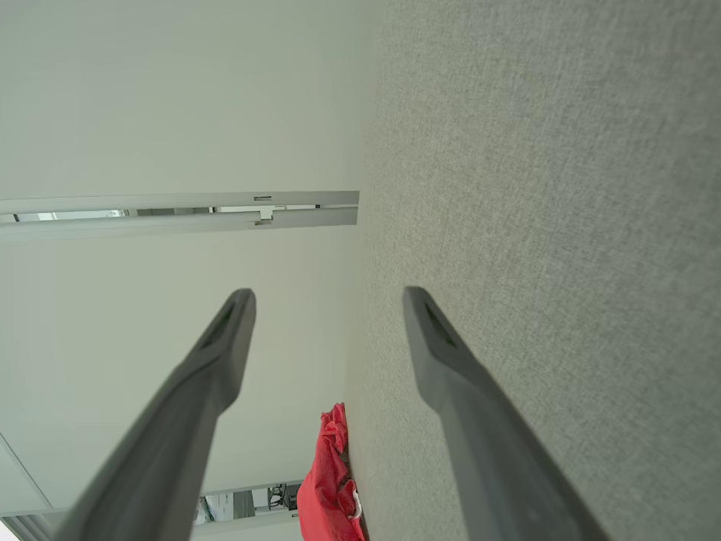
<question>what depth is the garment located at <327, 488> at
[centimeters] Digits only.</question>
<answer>54.4</answer>
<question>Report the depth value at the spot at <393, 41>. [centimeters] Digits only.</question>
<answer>30.3</answer>
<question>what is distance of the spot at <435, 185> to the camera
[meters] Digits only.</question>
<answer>0.243</answer>
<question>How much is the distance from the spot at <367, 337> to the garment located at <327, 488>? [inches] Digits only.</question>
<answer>11.2</answer>
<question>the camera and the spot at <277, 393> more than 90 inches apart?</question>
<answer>no</answer>
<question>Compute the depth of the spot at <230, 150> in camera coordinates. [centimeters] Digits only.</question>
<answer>68.3</answer>
